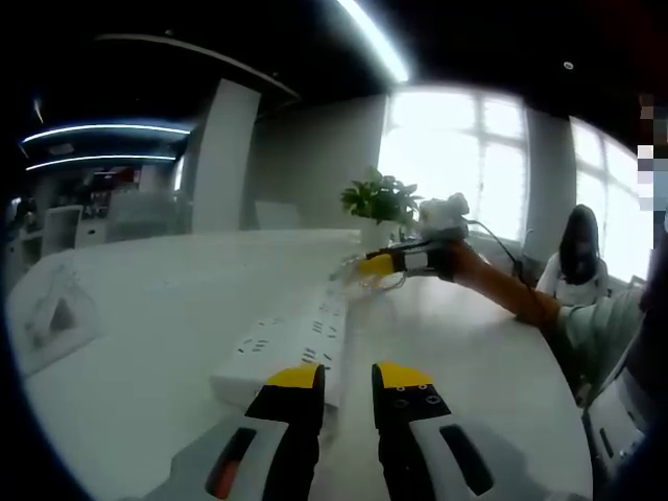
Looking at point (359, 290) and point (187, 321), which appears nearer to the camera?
point (187, 321)

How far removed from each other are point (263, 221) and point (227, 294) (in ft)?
3.822

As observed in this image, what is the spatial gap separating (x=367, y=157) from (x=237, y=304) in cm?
246.1

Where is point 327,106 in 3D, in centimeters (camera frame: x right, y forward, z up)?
(-20.0, 243.5, 205.9)

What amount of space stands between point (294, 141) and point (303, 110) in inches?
20.12

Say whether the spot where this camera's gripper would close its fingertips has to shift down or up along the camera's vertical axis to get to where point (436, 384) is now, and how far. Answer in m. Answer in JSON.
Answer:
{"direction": "down", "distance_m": 0.065}

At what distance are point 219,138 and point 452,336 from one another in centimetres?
303.9

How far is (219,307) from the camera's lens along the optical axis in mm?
251

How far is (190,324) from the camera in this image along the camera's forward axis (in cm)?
19.7

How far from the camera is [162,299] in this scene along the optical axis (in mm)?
225

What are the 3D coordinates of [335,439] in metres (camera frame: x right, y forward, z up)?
(-0.004, 0.111, -0.117)

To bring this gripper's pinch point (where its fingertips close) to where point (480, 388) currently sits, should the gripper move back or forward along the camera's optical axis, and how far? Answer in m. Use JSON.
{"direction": "forward", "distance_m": 0.035}

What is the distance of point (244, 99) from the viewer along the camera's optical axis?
2207 millimetres

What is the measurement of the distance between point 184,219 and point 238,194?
2.741 feet

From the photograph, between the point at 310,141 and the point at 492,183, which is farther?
the point at 310,141

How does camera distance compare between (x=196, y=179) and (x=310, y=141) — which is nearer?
(x=196, y=179)

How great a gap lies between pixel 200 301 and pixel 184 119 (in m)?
3.779

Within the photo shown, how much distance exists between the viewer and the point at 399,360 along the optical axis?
20.8 centimetres

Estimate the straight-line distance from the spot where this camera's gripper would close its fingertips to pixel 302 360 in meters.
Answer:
0.050

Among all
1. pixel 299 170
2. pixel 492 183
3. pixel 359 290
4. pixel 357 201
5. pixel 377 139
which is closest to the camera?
pixel 359 290

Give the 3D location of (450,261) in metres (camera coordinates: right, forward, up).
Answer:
(0.171, 0.322, 0.000)

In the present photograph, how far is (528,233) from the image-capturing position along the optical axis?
160.7cm

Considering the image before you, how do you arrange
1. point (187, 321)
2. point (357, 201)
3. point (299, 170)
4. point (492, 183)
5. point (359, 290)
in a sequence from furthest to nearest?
point (299, 170) → point (492, 183) → point (357, 201) → point (359, 290) → point (187, 321)

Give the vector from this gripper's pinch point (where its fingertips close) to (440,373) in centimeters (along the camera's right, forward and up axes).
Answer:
(10.3, 6.4, -6.3)

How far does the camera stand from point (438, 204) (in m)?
0.320

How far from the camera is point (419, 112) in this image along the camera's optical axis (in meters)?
2.007

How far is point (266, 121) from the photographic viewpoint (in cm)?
291.7
